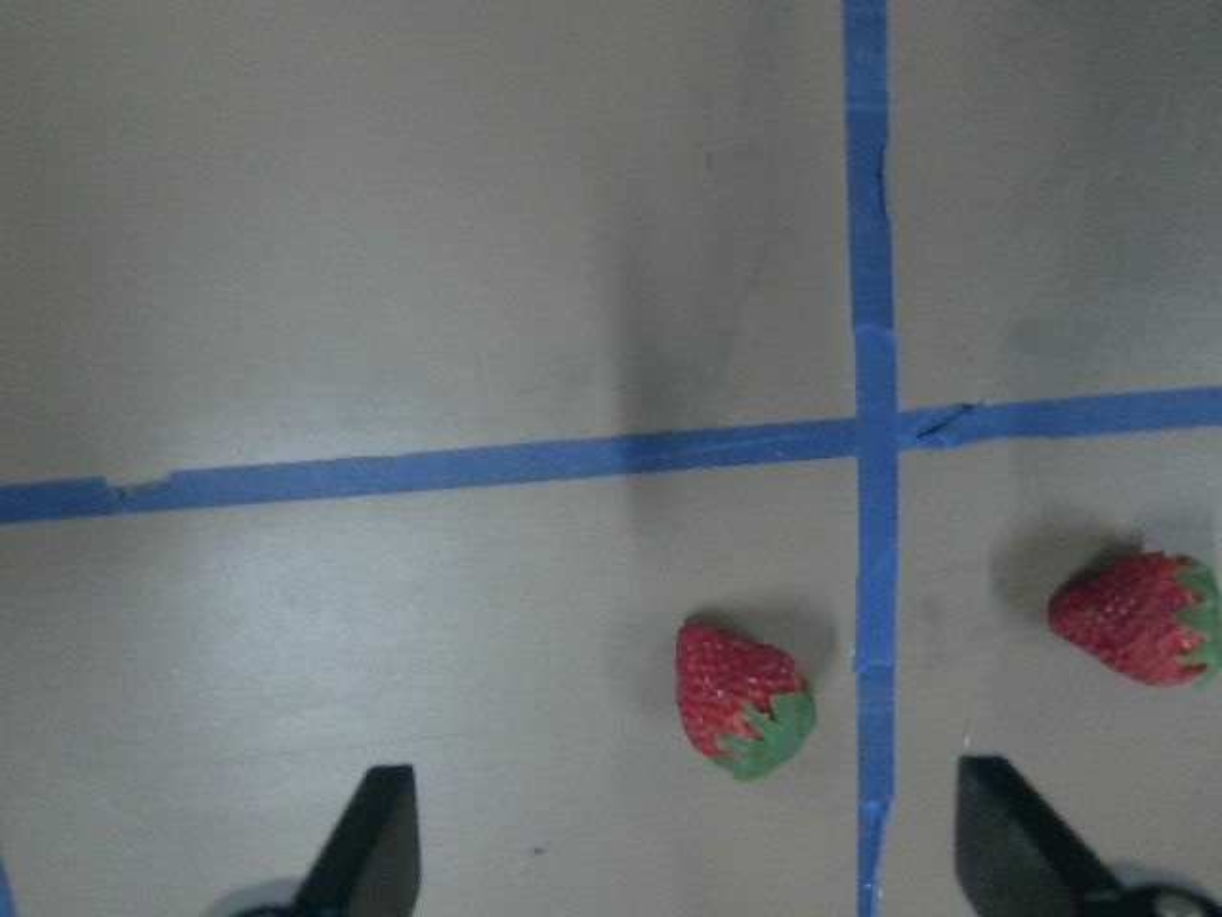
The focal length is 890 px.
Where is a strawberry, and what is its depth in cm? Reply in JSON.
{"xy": [745, 696], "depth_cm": 20.5}
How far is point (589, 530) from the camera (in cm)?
22.3
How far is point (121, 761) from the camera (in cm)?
23.5
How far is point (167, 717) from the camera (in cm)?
23.2
